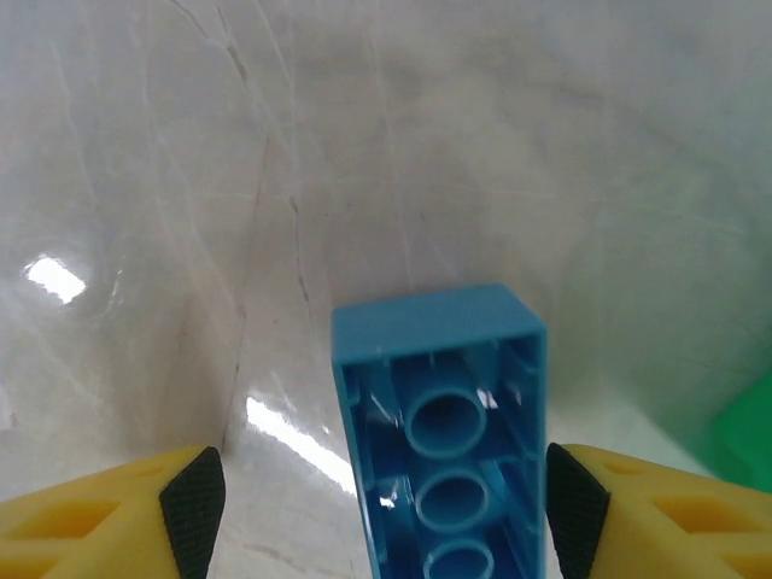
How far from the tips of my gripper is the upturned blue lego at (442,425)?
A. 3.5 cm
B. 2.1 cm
B
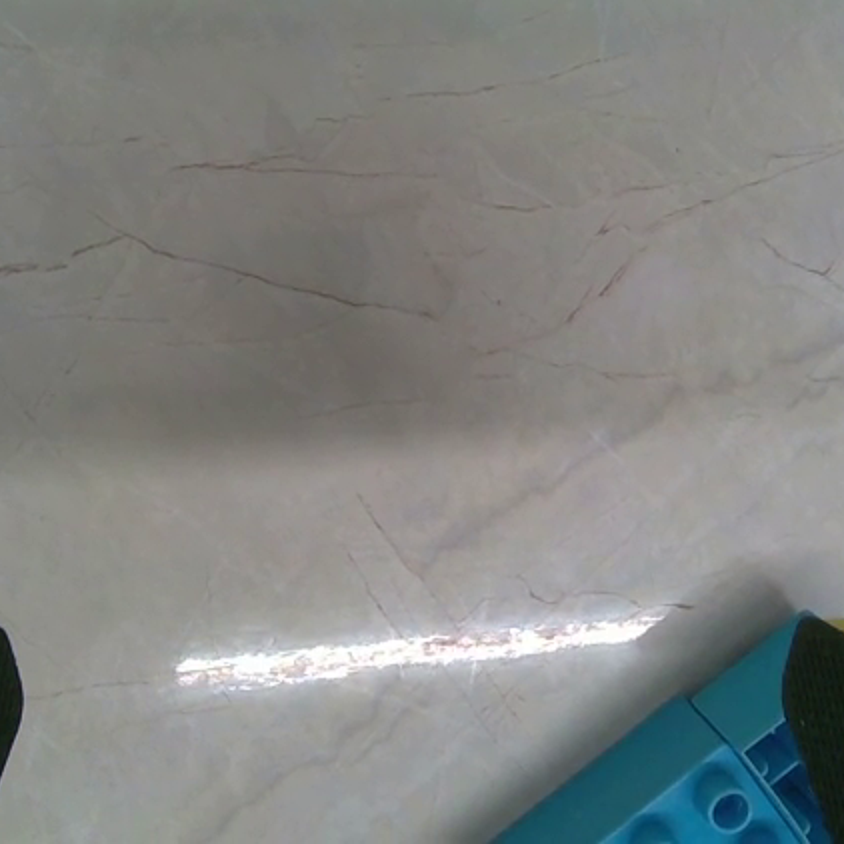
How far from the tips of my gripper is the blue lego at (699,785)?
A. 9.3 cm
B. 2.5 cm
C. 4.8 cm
A
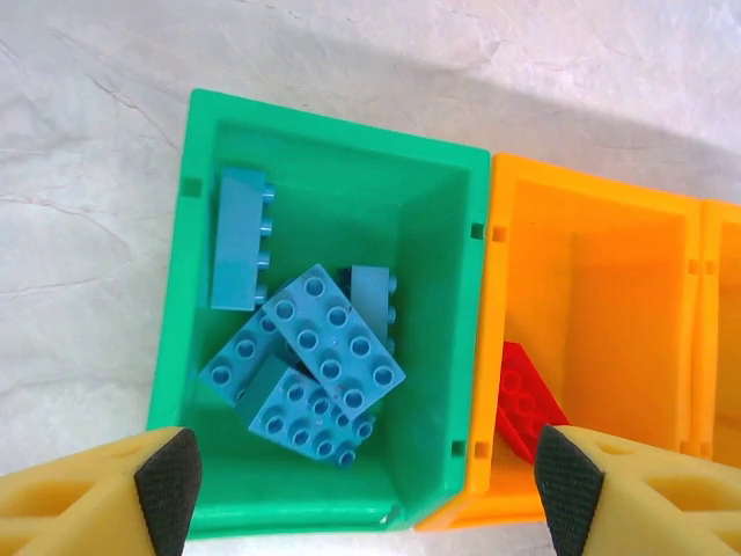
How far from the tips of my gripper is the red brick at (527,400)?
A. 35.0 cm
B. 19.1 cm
B
